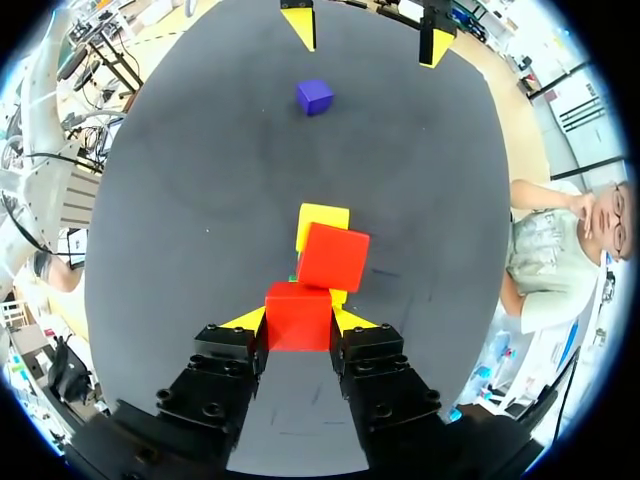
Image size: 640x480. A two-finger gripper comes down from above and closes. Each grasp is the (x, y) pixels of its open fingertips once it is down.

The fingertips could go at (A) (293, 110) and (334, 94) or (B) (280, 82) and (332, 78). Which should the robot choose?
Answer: A

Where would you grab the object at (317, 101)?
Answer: [[285, 102], [339, 96]]

